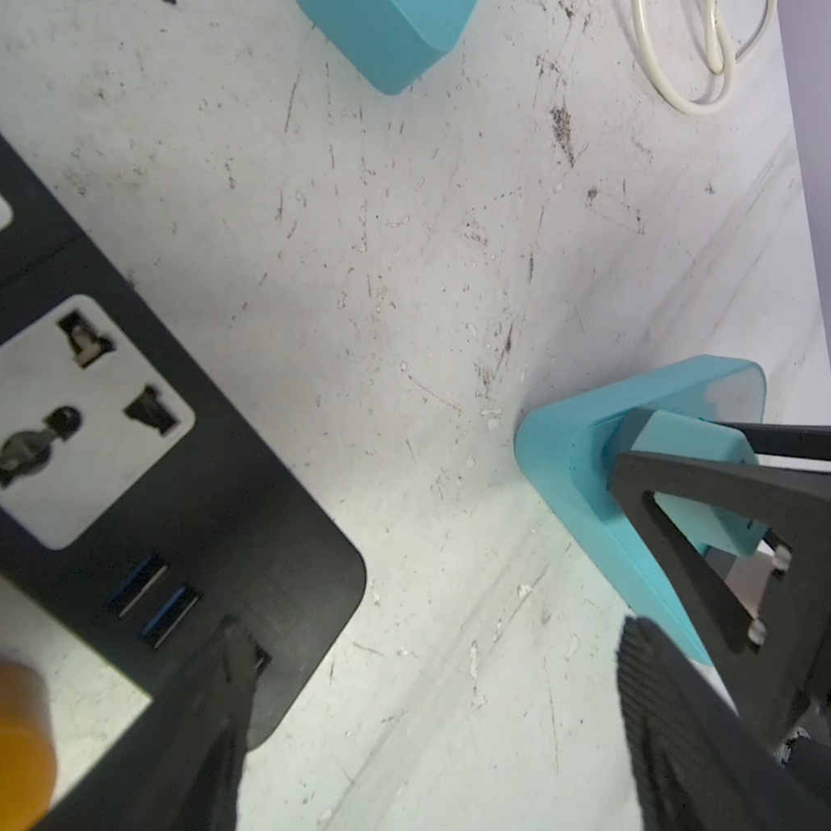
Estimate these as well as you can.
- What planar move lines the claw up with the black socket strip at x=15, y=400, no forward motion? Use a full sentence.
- Aligning the claw with the black socket strip at x=15, y=400 in the tool frame takes 3.1 inches to the left and 1.3 inches up.
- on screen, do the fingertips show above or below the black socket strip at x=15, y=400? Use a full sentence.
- The fingertips appear below the black socket strip at x=15, y=400 in the image.
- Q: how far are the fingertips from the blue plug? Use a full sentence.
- The separation between the fingertips and the blue plug measures 5.2 inches.
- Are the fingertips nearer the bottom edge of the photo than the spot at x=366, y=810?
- No.
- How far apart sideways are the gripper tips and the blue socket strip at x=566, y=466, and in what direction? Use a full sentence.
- Relative to the jaws, the side-to-side position of the blue socket strip at x=566, y=466 is 1.8 inches to the right.
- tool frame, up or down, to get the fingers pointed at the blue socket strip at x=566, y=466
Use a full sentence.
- To aim directly at the blue socket strip at x=566, y=466, the end effector must shift, in its own frame, down.
